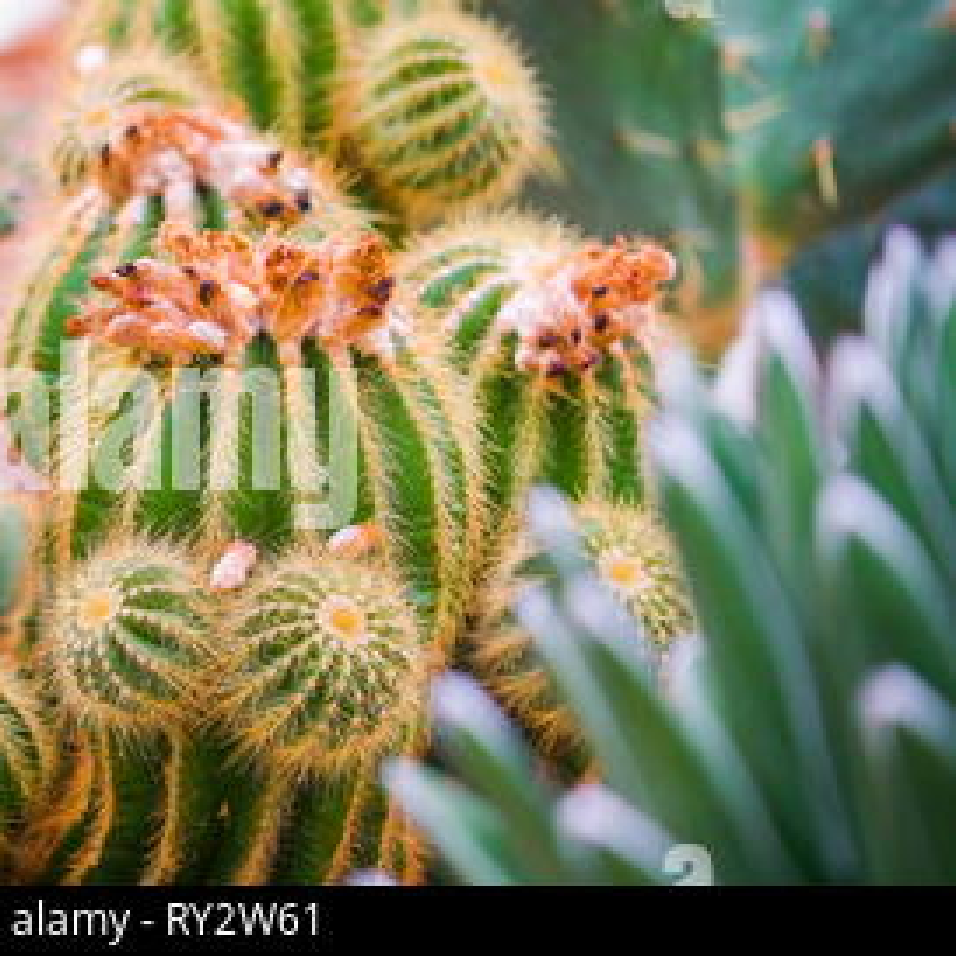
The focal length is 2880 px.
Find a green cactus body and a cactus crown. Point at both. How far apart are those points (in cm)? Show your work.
Green cactus body: pixel (257, 418), depth ≈ 70.8 cm
Cactus crown: pixel (243, 295), depth ≈ 71.3 cm
Gap in the image plane ≈ 3.1 cm
Depth gap = 71.3 - 70.8 = 0.5 cm
Straight-line distance = √(gap in the image plane² + depth gap²) = √(3.1² + 0.5²) = 3.1 cm
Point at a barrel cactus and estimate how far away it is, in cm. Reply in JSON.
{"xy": [548, 351], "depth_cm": 76.9}
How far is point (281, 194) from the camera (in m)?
0.789
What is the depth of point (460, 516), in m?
0.744
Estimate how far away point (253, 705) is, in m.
0.687
